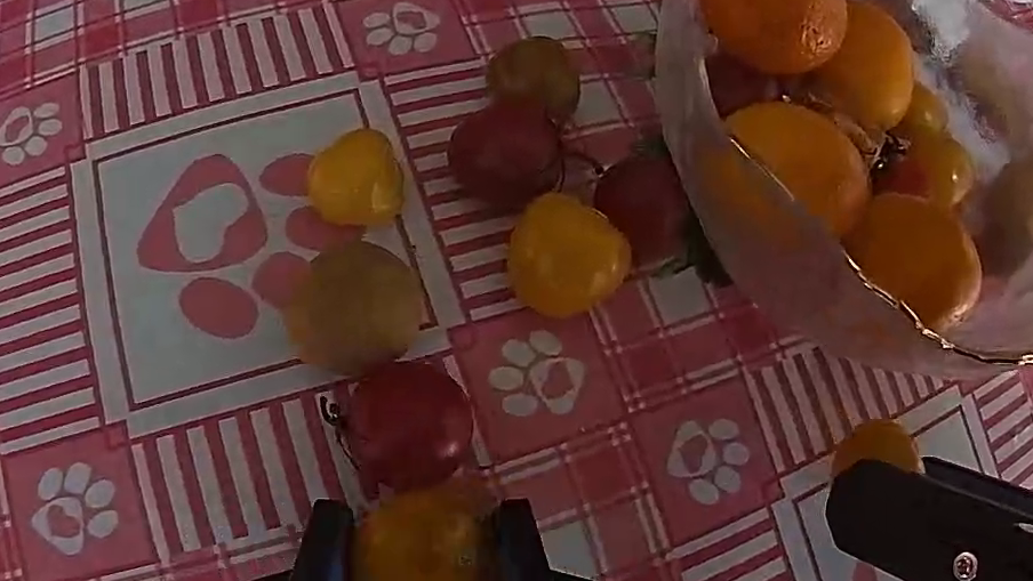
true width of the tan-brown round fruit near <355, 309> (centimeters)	2
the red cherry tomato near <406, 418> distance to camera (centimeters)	12
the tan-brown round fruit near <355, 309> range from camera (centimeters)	12
